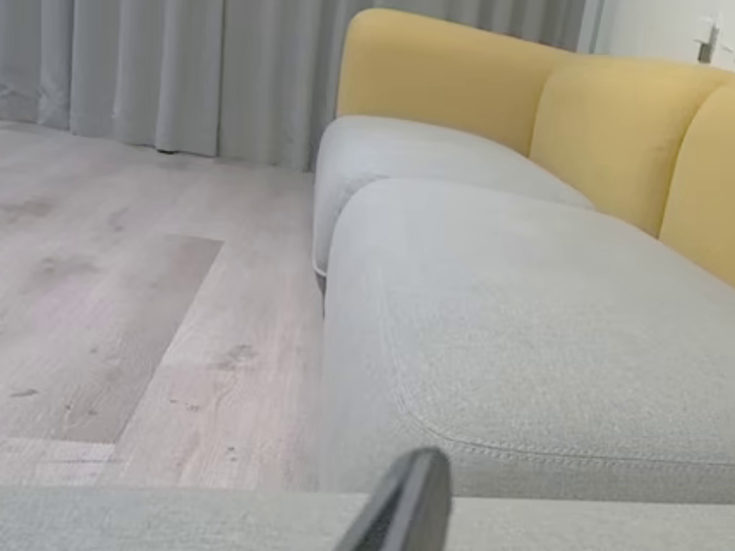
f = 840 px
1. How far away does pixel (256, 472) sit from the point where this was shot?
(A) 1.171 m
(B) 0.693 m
(A) 1.171 m
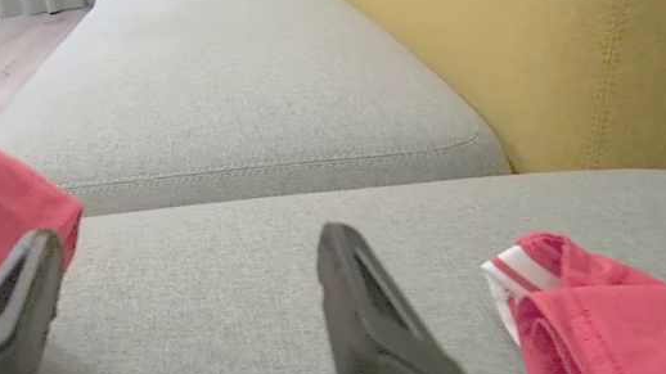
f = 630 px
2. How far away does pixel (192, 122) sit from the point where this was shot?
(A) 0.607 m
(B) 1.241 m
(A) 0.607 m
